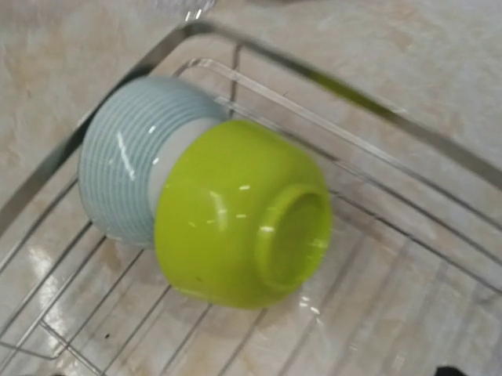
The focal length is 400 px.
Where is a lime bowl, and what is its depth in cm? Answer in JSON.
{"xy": [243, 217], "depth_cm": 18.4}
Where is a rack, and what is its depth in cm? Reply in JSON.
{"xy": [401, 299], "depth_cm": 27.4}
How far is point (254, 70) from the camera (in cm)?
36.4
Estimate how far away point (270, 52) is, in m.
0.23
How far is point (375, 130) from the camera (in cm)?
33.5
